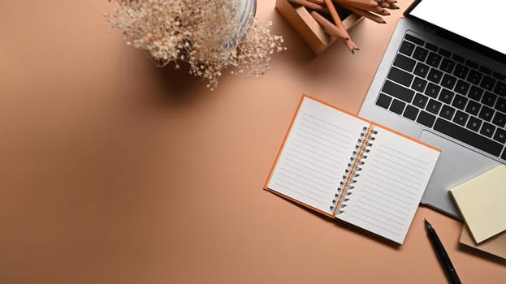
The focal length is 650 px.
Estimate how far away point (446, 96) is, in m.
0.887
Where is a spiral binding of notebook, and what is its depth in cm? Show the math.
Position in the image: (352, 170)
Edge pixels: (334, 215), (370, 128)
Apparent size = sqrt((370 - 334)^2 + (215 - 128)^2) = 94 px
Real size: about 12.7 cm
Depth = focal length * real size / apparent size = 650 * 12.7 / 94 = 87.8 cm
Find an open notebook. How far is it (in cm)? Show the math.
Position in the image: (352, 169)
Edge pixels: (284, 142), (421, 197)
Apparent size = sqrt((421 - 284)^2 + (197 - 142)^2) = 148 px
Real size: about 19.9 cm
Depth = focal length * real size / apparent size = 650 * 19.9 / 148 = 87.4 cm
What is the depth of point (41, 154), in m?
0.868
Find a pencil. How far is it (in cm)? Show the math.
Position in the image: (365, 14)
Edge pixels: (342, 5), (386, 22)
Apparent size = sqrt((386 - 342)^2 + (22 - 5)^2) = 47 px
Real size: about 5.8 cm
Depth = focal length * real size / apparent size = 650 * 5.8 / 47 = 80.2 cm
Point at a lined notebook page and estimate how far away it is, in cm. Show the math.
Position in the image: (390, 185)
Edge pixels: (370, 230), (409, 139)
Apparent size = sqrt((409 - 370)^2 + (230 - 139)^2) = 99 px
Real size: about 13.4 cm
Depth = focal length * real size / apparent size = 650 * 13.4 / 99 = 88.0 cm
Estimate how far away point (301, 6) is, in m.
0.824
